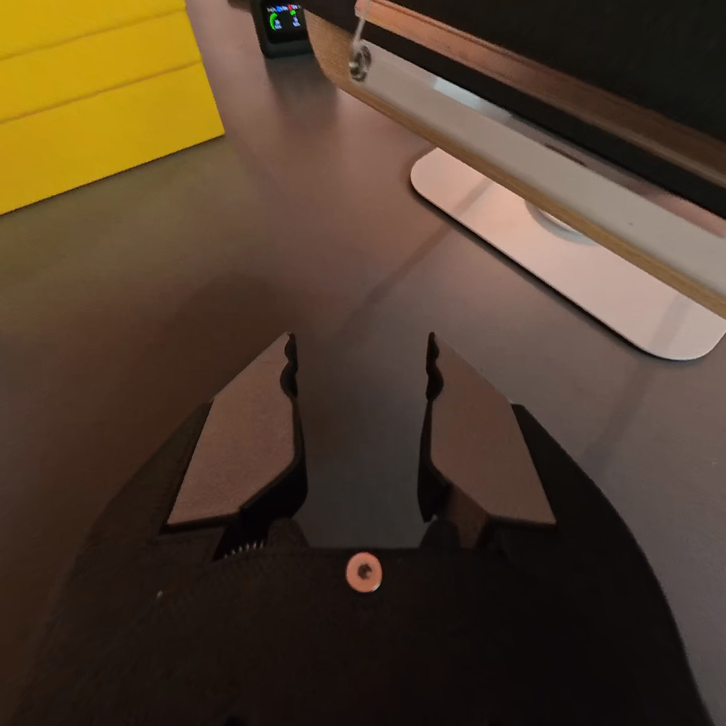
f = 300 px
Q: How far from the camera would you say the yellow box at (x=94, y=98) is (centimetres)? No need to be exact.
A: ~21 cm
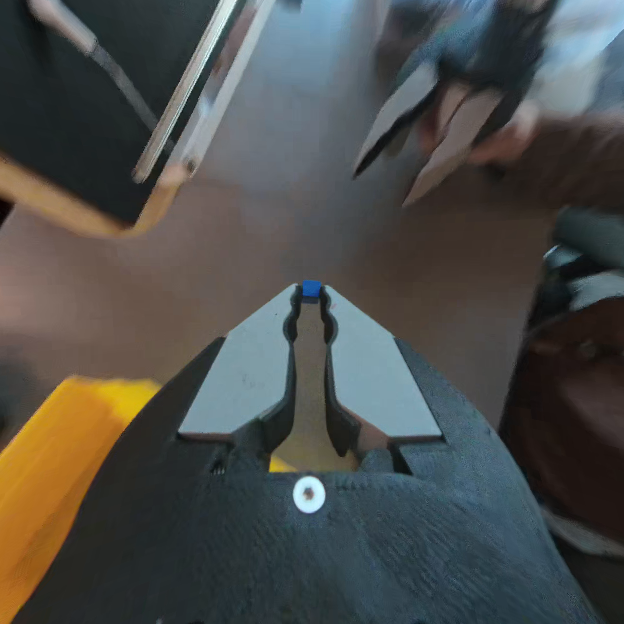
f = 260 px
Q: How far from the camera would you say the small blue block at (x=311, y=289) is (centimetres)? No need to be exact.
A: ~14 cm
